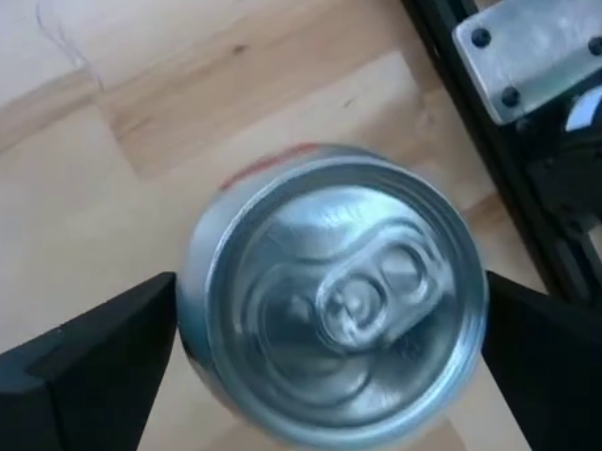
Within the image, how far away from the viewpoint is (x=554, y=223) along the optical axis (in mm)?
214

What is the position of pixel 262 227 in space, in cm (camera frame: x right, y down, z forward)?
(-0.8, 0.0, 8.7)

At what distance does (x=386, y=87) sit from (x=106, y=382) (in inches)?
7.33

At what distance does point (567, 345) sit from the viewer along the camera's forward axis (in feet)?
0.24

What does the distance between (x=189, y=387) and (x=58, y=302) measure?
2.76 inches

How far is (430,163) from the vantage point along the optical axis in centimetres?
21.9

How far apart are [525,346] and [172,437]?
16.9 centimetres

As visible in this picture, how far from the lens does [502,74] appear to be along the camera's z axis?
0.20 metres

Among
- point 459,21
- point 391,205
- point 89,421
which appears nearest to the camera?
point 89,421

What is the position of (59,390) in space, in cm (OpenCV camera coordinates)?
(-3.5, 2.4, 6.0)

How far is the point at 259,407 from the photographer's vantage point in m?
0.09

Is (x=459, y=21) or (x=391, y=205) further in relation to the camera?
(x=459, y=21)

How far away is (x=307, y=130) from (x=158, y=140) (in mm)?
70

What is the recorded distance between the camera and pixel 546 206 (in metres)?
0.20

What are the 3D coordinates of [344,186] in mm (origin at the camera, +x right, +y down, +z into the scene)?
(9, -8, 89)

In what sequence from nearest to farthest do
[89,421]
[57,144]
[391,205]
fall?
[89,421] → [391,205] → [57,144]

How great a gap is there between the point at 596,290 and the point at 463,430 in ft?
0.33

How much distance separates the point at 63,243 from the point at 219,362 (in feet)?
0.45

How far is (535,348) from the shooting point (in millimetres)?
82

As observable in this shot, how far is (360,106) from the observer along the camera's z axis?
0.692 ft

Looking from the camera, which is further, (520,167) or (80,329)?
(520,167)

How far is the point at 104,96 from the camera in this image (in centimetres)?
18.8
